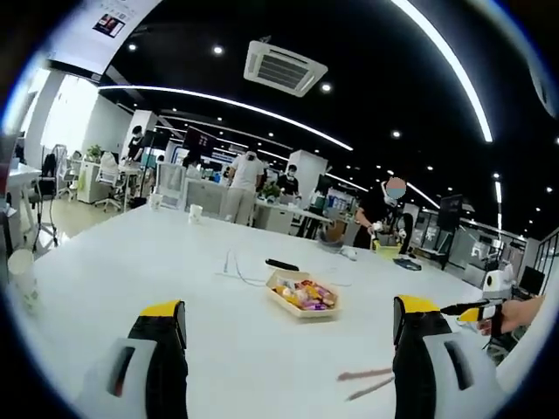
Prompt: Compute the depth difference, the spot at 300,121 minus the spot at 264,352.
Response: ~3.48 m

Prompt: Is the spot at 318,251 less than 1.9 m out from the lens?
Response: yes

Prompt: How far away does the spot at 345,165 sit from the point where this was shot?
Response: ~5.88 m

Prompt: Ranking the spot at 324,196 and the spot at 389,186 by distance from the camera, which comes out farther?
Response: the spot at 324,196

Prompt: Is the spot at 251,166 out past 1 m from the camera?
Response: yes

